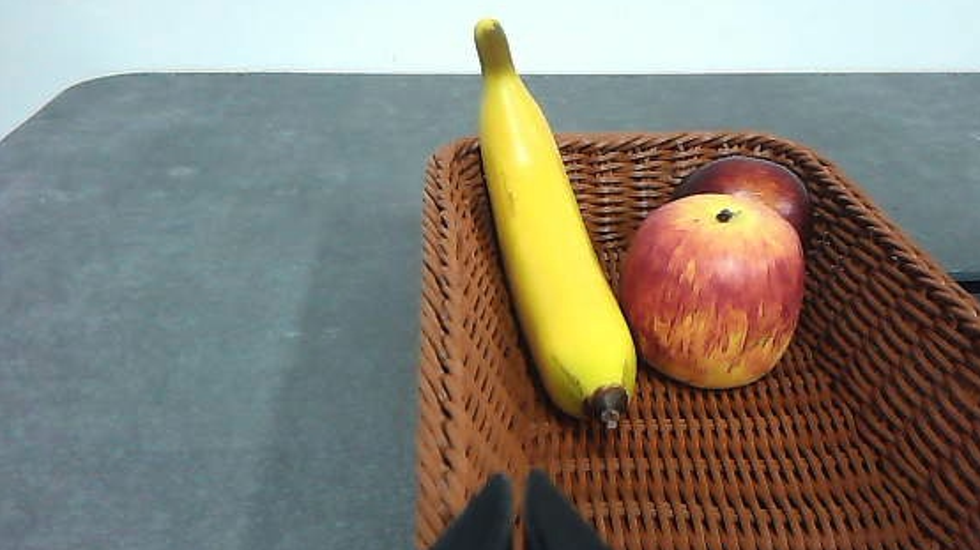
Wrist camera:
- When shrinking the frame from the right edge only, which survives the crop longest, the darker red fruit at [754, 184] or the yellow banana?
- the yellow banana
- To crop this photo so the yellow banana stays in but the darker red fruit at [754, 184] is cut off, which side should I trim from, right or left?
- right
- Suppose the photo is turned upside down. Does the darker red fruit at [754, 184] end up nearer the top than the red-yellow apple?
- no
